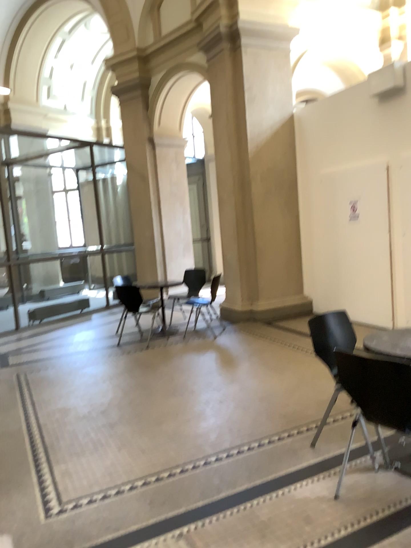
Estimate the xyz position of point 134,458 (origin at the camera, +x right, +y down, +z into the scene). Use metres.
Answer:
(-0.47, 1.22, 2.97)

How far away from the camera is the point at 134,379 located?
4.55 m

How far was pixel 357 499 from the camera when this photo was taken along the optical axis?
235cm

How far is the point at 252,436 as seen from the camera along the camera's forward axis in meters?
3.13

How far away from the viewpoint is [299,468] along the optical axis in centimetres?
266

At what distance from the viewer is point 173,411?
368 cm

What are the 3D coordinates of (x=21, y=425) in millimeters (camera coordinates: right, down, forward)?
(-1470, 1221, 3613)

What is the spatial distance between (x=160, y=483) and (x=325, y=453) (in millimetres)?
1018

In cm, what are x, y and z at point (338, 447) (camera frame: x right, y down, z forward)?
(83, 110, 286)

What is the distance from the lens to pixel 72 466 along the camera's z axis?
9.54 ft

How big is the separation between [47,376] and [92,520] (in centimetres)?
267

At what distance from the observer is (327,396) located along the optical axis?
12.3 feet

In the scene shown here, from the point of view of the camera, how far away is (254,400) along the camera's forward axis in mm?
3758

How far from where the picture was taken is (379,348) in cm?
256

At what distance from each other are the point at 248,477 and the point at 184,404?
1.24m
